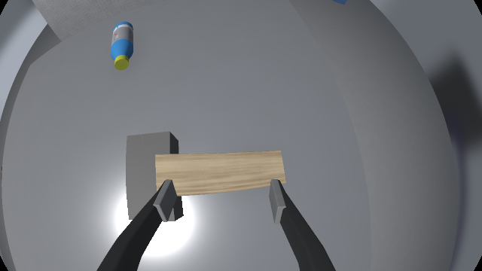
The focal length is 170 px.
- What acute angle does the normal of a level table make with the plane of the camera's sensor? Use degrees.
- 72°.
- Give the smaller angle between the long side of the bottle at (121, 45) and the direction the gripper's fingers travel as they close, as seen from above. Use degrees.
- 67°.
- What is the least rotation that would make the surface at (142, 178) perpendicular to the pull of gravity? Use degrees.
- 0°.
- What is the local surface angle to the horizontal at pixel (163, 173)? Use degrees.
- 16°.
